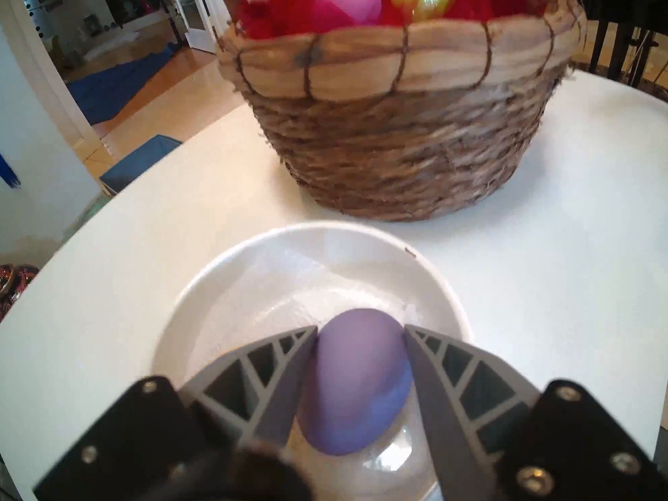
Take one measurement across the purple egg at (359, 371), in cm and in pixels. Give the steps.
Real size ≈ 5.7 cm
Endpoints: (338, 456), (376, 309)
Size in the image = √((376 - 338)² + (456 - 309)²) = 152 px
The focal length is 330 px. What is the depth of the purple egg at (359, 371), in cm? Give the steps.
Distance = focal length · real size / size in the image = 330 · 5.7 / 152 = 12.4 cm
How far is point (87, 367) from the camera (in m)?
0.187
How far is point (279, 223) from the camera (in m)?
0.249
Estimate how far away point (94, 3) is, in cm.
350.8
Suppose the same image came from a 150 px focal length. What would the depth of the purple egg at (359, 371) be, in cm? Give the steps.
Distance = focal length · real size / size in the image = 150 · 5.7 / 152 = 5.6 cm
